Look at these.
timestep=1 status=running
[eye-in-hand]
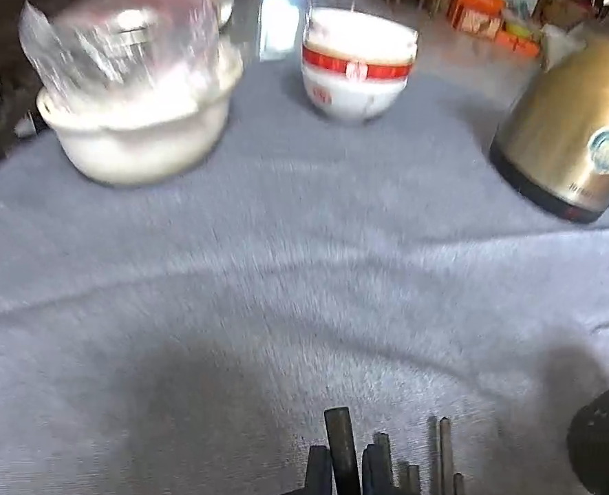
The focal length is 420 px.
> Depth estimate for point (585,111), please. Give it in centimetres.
Its depth is about 32.2 cm.
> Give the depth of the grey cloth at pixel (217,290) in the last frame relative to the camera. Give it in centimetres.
Around 27.6 cm.
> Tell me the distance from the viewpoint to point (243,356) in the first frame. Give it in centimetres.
24.4 cm, roughly.
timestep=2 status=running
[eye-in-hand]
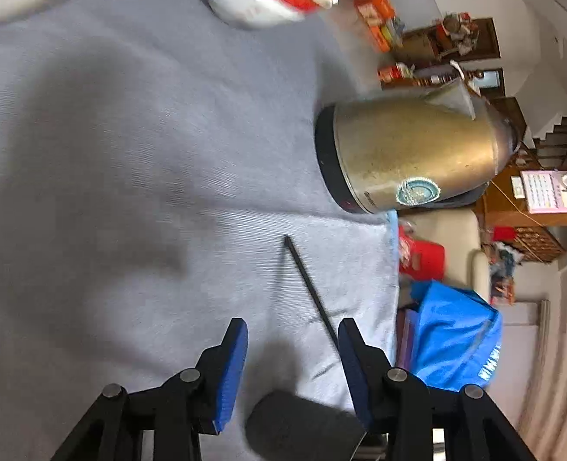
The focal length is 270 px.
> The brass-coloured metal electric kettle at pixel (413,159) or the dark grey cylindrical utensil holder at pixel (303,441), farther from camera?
The brass-coloured metal electric kettle.
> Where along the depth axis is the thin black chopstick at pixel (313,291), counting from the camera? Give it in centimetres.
It's roughly 26.2 cm from the lens.
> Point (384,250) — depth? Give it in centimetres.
Somewhere near 41.6 cm.
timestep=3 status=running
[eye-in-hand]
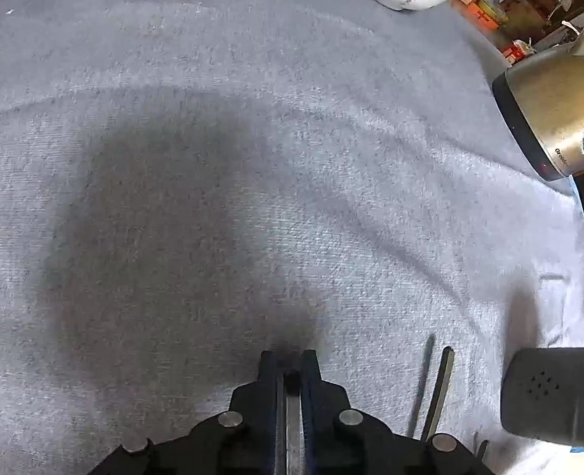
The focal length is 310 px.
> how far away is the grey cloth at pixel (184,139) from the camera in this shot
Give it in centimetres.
The camera is 13.1 cm from the grey cloth at pixel (184,139).
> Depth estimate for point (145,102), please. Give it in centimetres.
I'd estimate 12.9 cm.
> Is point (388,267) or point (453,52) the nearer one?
Point (388,267) is nearer.
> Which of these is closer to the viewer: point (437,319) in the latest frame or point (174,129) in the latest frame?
Going with point (174,129) in the latest frame.
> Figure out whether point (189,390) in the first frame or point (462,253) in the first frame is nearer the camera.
Should be point (189,390) in the first frame.
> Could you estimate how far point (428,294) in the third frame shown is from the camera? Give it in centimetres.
It's roughly 15.5 cm from the lens.
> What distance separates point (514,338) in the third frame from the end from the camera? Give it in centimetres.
About 27.3 cm.
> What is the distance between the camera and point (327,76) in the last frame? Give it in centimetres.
I'd say 17.5 cm.
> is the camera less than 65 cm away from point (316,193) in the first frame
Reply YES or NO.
YES
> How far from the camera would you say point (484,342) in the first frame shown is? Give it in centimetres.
Somewhere near 26.8 cm.
